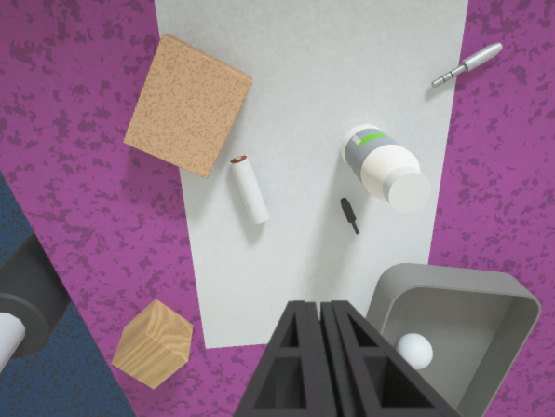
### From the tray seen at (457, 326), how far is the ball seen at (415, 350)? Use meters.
0.073m

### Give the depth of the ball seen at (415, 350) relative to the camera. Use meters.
0.450m

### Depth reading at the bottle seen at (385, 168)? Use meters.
0.290m

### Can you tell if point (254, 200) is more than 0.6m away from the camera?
No

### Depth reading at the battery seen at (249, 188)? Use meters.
0.367m

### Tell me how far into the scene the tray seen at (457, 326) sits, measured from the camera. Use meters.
0.485m

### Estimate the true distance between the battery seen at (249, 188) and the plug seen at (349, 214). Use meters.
0.106m

